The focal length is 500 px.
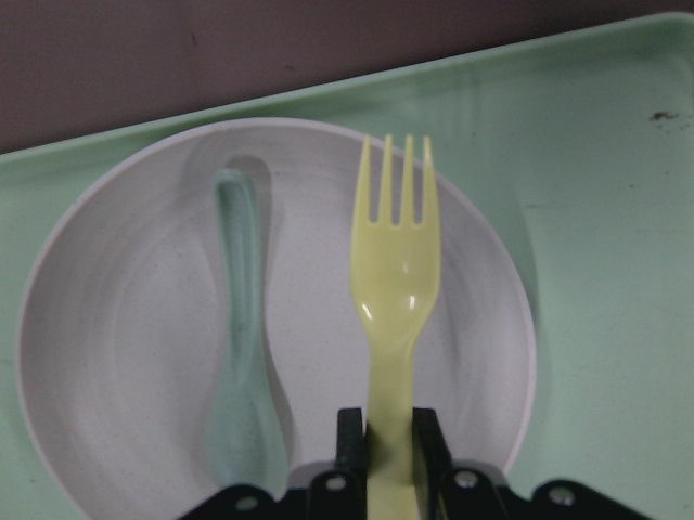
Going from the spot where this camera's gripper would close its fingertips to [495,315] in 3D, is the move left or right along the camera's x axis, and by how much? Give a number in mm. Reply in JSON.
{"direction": "right", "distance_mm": 45}

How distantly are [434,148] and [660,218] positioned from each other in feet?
0.326

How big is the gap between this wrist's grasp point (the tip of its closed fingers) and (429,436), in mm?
26

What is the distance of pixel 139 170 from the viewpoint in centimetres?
17.6

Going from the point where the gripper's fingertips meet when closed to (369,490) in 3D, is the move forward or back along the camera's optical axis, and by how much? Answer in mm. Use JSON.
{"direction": "back", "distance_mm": 21}

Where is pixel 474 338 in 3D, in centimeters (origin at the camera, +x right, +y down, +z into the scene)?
(5.2, 3.2, 20.7)

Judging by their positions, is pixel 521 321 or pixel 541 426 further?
pixel 541 426

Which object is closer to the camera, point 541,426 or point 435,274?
point 435,274

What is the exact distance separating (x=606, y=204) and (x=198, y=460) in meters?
0.205

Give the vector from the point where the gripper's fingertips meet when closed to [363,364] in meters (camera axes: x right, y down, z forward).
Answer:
(-0.006, -0.014, 0.054)

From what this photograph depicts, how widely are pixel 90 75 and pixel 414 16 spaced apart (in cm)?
12.7

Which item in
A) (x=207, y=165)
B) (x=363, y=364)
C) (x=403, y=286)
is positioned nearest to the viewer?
(x=403, y=286)

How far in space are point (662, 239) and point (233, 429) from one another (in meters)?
0.197

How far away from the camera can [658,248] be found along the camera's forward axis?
211 mm

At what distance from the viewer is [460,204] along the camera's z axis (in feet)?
0.579

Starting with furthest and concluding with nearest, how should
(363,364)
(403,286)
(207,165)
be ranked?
1. (363,364)
2. (207,165)
3. (403,286)

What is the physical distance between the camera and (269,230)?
7.95 inches

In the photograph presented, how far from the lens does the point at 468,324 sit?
0.678 feet

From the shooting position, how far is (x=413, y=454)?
0.145 meters

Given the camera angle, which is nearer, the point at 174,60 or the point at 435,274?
the point at 435,274

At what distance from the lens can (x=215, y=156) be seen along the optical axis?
0.184m

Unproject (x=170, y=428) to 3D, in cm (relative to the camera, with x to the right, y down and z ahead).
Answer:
(-7.7, 7.2, 21.7)

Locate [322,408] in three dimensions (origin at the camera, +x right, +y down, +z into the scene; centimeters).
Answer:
(-1.1, 6.4, 21.9)

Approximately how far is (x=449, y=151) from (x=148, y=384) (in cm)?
15.8

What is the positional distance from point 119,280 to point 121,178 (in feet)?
0.153

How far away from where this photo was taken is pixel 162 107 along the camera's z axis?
7.77 inches

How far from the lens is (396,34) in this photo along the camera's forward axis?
0.635 ft
